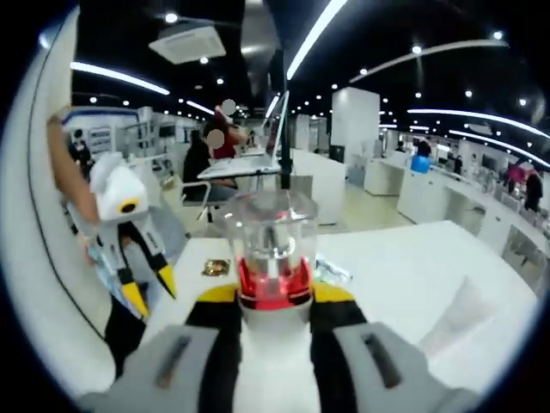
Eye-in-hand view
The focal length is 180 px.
Prompt: Which is closest to the camera between the spot at x=322, y=80 and the spot at x=417, y=237?
Response: spot at x=417, y=237

Prompt: I'm checking: the spot at x=187, y=132 further than 40 feet from the camera? Write 1 for yes and 0 for no.
Response: 0

Prompt: Tell me the distance from the viewpoint to the spot at x=184, y=282. (Unit: feet) Digits only.
Response: 1.1

